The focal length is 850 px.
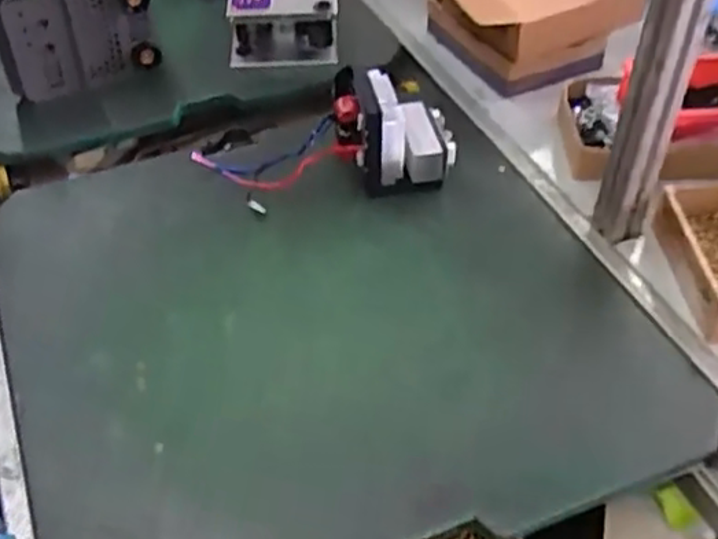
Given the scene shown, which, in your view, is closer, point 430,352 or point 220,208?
point 430,352

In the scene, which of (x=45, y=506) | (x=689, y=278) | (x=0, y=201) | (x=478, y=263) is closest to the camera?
(x=45, y=506)

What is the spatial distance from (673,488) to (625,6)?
23.33 inches

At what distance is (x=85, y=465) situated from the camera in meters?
0.735

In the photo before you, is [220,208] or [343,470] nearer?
[343,470]

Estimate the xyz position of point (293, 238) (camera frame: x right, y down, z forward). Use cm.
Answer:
(-7.6, -3.6, 97.0)

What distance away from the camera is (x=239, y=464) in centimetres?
76.2

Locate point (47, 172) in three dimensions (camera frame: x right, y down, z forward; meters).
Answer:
(-0.434, -0.135, 1.165)

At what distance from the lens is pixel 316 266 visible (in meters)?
0.950

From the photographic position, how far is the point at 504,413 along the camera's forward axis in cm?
79.0

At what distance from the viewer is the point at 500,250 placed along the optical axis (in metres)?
0.955

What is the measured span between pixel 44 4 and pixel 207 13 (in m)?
0.314

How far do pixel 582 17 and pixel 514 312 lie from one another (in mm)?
415

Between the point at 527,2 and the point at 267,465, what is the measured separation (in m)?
0.774

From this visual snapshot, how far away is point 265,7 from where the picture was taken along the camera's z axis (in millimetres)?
1241

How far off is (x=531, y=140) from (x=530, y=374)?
361mm

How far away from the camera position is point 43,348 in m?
0.828

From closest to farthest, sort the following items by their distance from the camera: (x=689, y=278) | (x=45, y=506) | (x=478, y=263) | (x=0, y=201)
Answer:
(x=45, y=506)
(x=689, y=278)
(x=478, y=263)
(x=0, y=201)

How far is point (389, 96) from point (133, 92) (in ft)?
1.274

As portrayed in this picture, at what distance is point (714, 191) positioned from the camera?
3.141 ft

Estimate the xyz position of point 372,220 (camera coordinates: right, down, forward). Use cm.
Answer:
(1.6, -5.7, 98.6)

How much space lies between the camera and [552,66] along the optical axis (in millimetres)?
1109

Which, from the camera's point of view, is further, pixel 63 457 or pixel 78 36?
pixel 78 36
